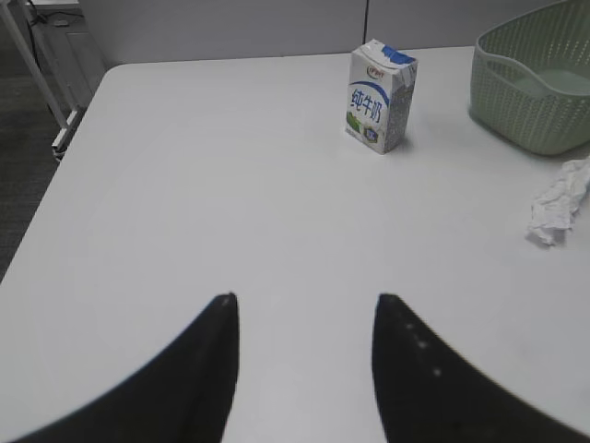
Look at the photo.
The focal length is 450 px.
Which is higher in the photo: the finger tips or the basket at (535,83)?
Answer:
the basket at (535,83)
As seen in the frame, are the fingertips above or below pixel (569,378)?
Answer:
above
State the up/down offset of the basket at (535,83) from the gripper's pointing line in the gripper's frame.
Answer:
30 millimeters up
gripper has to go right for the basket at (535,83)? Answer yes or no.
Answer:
yes
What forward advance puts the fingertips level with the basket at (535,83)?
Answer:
366 millimeters
